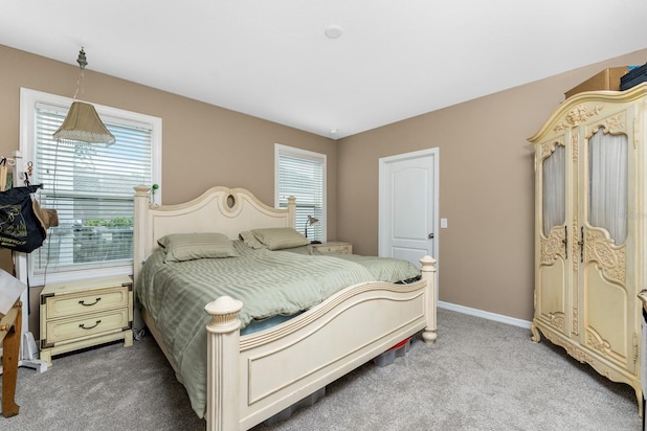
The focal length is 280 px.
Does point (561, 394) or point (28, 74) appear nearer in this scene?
point (561, 394)

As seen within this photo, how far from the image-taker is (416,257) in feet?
12.5

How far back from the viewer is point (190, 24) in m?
1.96

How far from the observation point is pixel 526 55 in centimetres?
234

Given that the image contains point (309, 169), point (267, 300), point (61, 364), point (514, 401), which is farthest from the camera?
point (309, 169)

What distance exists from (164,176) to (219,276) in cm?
170

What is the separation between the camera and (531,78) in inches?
107

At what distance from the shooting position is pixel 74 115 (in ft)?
6.81

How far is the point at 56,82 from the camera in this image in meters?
2.42

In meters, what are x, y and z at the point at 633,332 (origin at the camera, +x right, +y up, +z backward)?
(1.80, -0.68, -1.65)

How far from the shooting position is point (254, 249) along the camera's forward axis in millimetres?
3052

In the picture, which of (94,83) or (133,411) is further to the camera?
(94,83)

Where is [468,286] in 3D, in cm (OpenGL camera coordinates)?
(166, -81, -325)

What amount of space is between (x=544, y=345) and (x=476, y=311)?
0.75 m

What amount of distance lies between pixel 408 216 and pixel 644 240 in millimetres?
2351

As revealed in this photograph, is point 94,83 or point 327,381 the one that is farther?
point 94,83

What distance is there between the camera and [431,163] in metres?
3.61

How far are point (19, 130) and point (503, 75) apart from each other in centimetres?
419

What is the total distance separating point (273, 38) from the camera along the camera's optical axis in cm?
210

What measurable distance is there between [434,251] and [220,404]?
9.95 ft

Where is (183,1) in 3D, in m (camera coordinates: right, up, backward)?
(-0.86, 1.32, -1.75)

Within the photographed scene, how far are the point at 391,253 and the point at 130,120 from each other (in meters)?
3.49

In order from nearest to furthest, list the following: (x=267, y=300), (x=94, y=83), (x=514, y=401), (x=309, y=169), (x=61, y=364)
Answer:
(x=267, y=300)
(x=514, y=401)
(x=61, y=364)
(x=94, y=83)
(x=309, y=169)
